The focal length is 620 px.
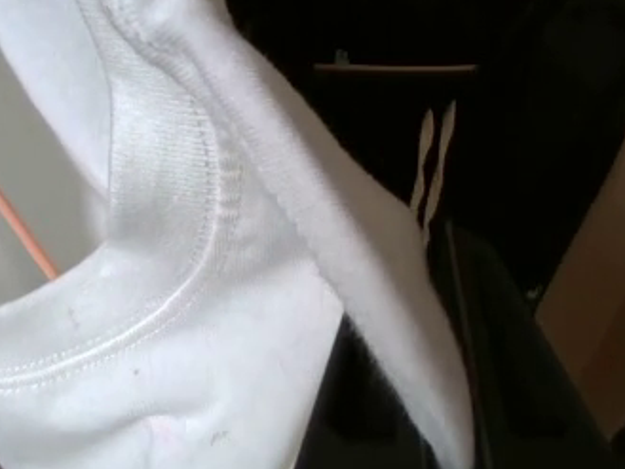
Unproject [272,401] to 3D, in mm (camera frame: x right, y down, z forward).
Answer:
(-9, 39, 143)

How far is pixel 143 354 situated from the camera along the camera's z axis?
15.0 cm

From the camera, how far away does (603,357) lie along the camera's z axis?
78.2cm

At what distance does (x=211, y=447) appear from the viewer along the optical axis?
0.15 m

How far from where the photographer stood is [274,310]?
0.444ft

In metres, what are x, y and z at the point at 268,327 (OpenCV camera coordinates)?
(-0.009, 0.021, 0.137)

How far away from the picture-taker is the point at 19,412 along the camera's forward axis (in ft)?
0.56

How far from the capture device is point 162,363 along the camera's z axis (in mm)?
149

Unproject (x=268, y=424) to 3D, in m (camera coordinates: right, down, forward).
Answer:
(-0.010, 0.045, 0.146)

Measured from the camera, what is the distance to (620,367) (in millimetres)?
760

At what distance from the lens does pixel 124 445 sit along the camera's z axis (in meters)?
0.17

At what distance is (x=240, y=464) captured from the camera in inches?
5.98
